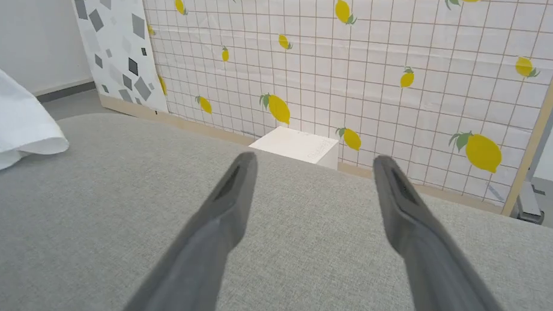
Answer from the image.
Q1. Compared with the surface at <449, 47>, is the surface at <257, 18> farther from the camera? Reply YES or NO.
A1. YES

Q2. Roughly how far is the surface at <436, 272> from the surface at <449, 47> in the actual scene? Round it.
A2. They're about 27 inches apart.

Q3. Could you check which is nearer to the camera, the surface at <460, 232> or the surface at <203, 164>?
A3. Should be the surface at <460, 232>.

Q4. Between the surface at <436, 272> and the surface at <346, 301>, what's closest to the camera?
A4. Going with the surface at <436, 272>.

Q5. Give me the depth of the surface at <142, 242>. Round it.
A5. 10 inches.

